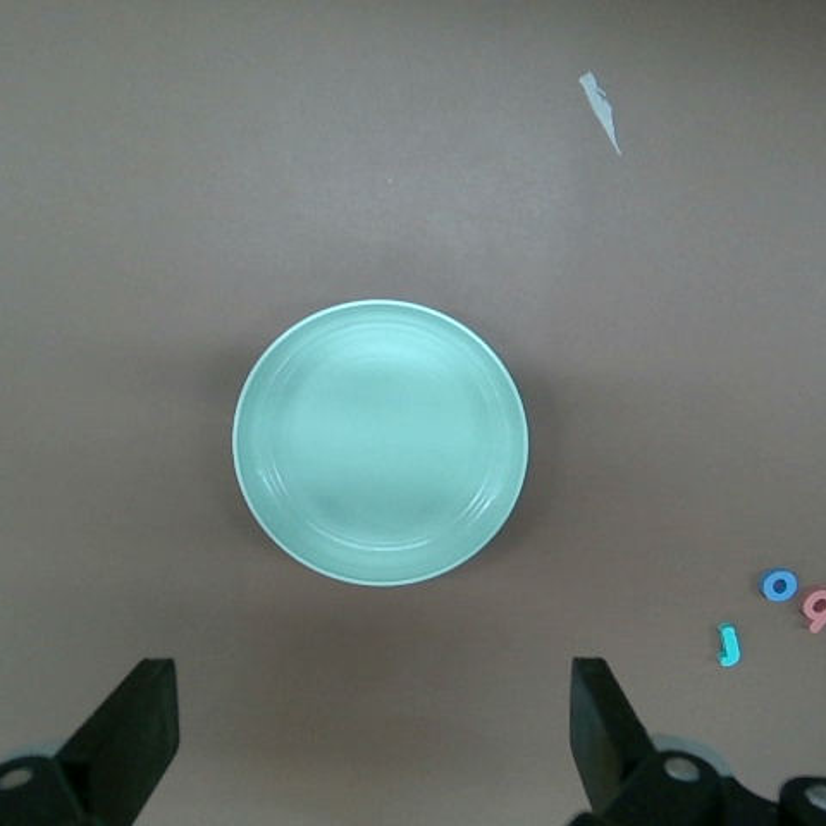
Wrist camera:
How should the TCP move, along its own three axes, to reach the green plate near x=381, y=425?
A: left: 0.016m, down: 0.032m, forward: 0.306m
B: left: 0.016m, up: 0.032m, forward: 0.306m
B
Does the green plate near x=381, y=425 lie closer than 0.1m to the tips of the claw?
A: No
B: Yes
A
